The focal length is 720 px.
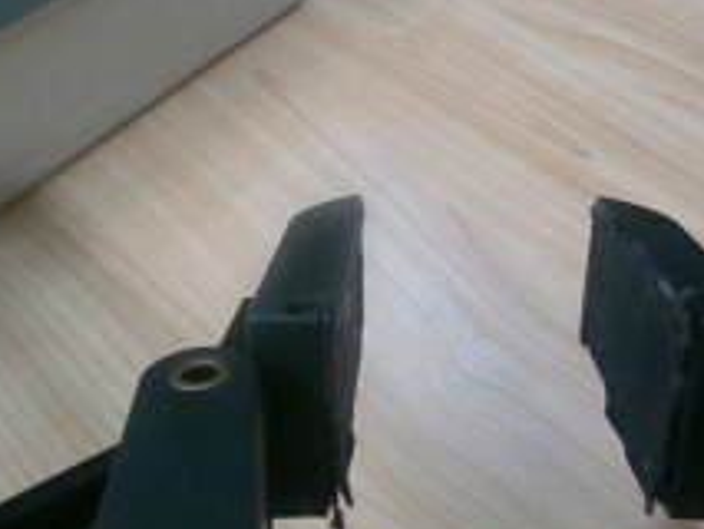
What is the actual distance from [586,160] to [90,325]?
0.653 ft

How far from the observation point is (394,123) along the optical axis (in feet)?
0.995

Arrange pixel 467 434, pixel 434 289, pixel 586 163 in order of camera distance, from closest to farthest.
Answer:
1. pixel 467 434
2. pixel 434 289
3. pixel 586 163

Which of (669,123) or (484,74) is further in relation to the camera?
(484,74)

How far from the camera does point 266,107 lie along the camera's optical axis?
12.37 inches

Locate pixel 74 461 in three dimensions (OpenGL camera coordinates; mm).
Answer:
(-88, -62, -239)

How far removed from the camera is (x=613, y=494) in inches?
8.49

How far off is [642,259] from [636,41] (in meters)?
0.273

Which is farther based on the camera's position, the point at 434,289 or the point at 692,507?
the point at 434,289

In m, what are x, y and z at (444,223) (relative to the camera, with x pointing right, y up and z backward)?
(0.036, 0.016, -0.274)

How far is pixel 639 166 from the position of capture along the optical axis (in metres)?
0.280

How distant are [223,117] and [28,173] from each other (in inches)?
3.15

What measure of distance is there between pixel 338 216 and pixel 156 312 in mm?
181

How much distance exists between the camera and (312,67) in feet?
1.067

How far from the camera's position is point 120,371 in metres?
0.254

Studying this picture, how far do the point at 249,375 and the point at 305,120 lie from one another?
24.8cm

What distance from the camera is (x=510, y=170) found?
0.932ft

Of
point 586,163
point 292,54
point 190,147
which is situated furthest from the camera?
point 292,54

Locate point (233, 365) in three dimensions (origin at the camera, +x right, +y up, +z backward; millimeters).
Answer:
(-12, -10, -73)

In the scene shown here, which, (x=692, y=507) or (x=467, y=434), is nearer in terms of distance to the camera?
(x=692, y=507)

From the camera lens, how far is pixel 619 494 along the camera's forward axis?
8.48 inches

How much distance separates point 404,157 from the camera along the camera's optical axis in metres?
0.292

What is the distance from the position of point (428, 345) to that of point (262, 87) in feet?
0.476
